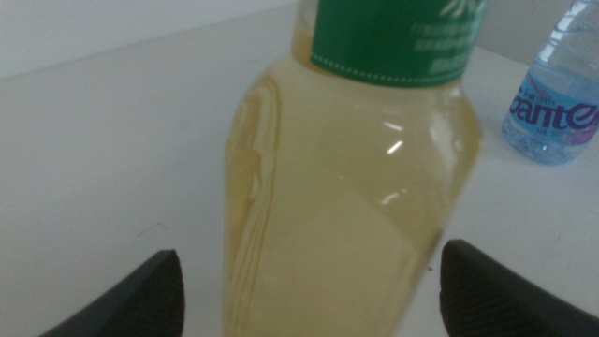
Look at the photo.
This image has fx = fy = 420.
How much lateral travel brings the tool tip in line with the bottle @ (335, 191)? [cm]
It's 2.2 centimetres to the right.
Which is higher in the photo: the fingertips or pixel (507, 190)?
Pixel (507, 190) is higher in the photo.
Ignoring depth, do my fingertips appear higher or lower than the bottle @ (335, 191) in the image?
The fingertips are lower in the image.
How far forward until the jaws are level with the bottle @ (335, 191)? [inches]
That'd be 6.9 inches.
